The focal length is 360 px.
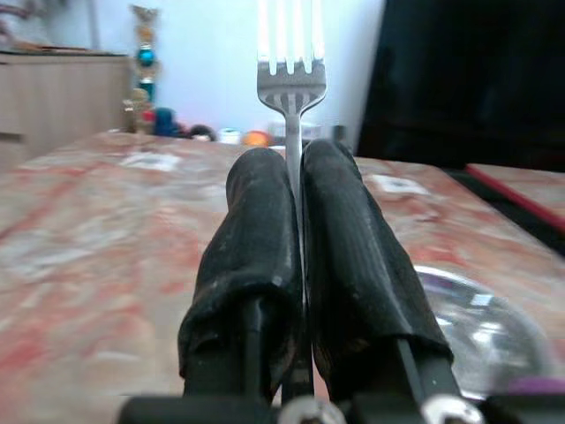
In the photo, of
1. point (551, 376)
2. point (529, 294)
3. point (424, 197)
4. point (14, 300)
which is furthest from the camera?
point (424, 197)

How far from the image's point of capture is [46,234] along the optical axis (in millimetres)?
428

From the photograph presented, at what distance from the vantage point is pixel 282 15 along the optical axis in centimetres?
12.0

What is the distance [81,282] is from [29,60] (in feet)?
2.38

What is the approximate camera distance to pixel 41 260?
0.38m

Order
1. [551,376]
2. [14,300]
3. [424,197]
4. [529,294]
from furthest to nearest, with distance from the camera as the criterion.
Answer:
1. [424,197]
2. [529,294]
3. [14,300]
4. [551,376]

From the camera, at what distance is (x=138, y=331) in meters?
0.30

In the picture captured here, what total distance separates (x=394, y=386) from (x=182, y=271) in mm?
346

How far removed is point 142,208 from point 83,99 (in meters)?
0.70

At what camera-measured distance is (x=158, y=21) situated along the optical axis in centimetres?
125.7

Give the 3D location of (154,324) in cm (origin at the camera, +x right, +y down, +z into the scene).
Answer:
(-10.6, 10.2, 30.9)

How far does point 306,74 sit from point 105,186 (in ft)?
1.82

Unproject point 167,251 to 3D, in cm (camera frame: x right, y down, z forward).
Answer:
(-12.9, 5.1, 42.0)

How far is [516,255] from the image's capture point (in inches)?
19.89

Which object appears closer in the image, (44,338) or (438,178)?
(44,338)

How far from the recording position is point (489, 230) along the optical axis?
0.58m

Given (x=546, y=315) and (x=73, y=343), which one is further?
(x=546, y=315)

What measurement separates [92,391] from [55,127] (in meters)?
0.88

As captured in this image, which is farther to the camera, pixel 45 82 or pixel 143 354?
pixel 45 82

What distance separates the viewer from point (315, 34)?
0.12 meters

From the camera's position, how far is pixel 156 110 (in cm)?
100.2

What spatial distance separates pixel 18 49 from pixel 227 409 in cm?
110.9

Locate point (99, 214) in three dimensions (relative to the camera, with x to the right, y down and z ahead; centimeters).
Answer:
(-24.5, 0.9, 49.0)
